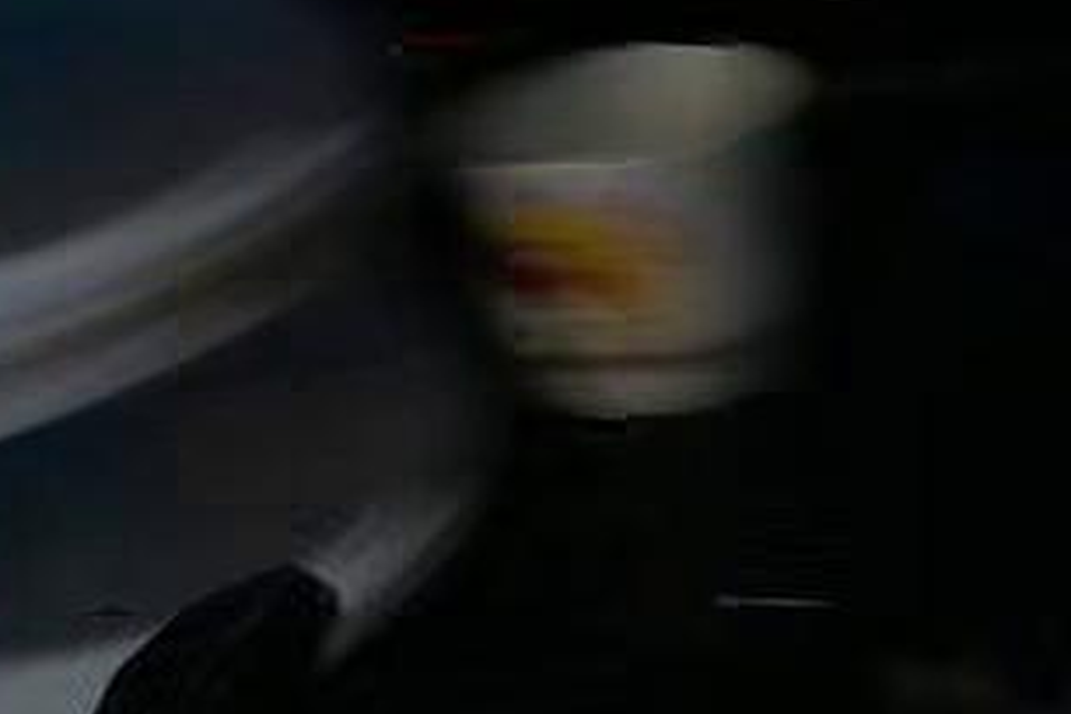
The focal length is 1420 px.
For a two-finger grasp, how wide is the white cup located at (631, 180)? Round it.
9cm.
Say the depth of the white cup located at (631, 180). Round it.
36cm.
